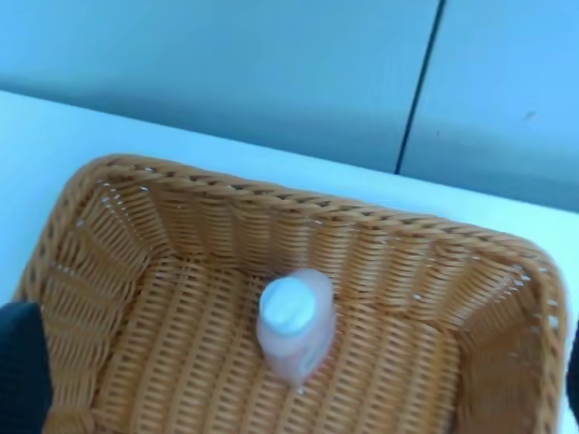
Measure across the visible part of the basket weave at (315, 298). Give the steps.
True span ≈ 29.3 cm
Endpoints: (16, 296), (563, 301)
Span in the image = √((563 - 16)² + (301 - 296)²) = 547 px
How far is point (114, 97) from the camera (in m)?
0.519
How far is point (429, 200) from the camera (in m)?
0.475
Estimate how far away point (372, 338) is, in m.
0.429
